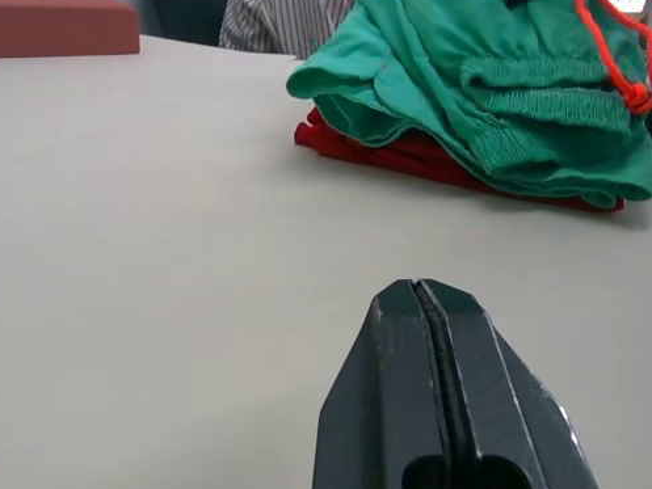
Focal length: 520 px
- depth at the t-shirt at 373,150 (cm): 35.6
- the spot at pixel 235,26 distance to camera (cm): 98.9
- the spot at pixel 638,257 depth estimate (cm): 27.6
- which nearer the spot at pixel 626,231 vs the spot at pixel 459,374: spot at pixel 459,374
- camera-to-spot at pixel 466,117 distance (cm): 31.7
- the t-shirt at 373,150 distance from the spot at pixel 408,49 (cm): 6.9
